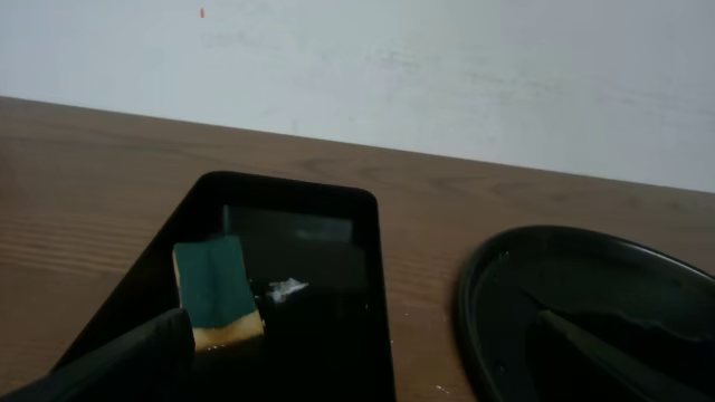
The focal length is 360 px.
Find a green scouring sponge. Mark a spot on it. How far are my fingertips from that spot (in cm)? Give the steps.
Where the fingertips would meet: at (356, 329), depth ≈ 9.5 cm
Green scouring sponge: at (215, 289), depth ≈ 27.1 cm
Forward = object depth - fingertip depth = 27.1 - 9.5 = 17.6 cm
Right of the fingertips ≈ -10.8 cm
Down from the fingertips ≈ 3.2 cm
Distance = √(forward² + right² + down²) = √(17.6² + (-10.8)² + 3.2²) = 20.9 cm
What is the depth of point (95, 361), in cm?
6.4
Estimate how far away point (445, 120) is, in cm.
59.1
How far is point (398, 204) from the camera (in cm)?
47.1
